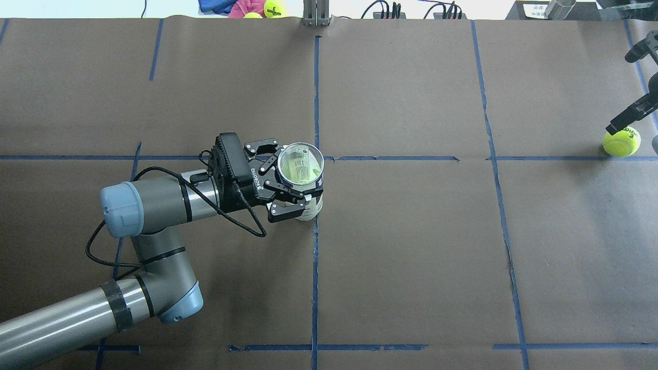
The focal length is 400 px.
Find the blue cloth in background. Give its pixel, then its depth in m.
(206, 7), 1.176 m
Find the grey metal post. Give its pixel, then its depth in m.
(316, 12), 0.991 m
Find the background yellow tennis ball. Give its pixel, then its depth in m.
(272, 8), 1.122 m
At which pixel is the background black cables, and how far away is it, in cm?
(396, 12), 110.6 cm
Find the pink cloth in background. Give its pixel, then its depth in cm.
(242, 7), 115.9 cm
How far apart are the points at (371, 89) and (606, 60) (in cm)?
58.9
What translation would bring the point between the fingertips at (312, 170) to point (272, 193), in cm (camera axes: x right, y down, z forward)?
-6.2, 4.1, -5.5
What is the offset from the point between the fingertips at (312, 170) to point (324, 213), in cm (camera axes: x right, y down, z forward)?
2.0, 7.8, 15.2
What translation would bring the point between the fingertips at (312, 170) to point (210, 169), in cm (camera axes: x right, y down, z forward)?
-14.4, 0.8, -11.6
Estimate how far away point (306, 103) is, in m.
0.94
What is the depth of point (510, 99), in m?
0.96
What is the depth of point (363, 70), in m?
0.98
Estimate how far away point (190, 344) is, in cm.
75.9
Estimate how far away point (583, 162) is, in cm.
89.8
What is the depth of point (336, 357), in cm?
74.8
